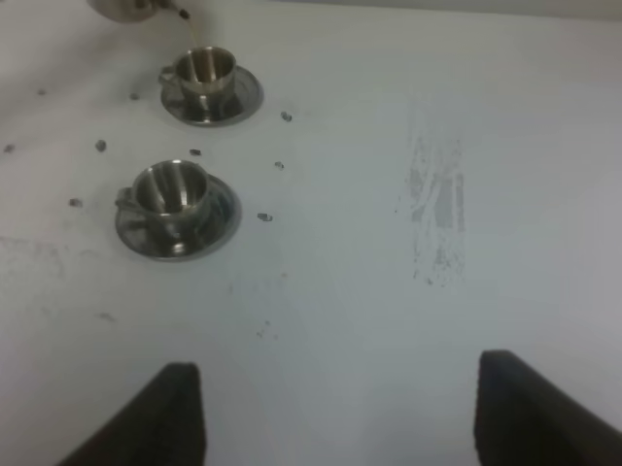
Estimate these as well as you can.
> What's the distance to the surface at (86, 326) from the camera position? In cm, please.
41.4 centimeters.
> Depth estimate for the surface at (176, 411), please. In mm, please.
100 millimeters.
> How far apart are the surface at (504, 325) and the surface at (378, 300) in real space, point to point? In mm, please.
89 millimeters.
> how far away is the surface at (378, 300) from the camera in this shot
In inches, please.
16.8 inches.
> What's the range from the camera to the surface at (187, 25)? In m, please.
0.671 meters.
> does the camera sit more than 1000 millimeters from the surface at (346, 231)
No.
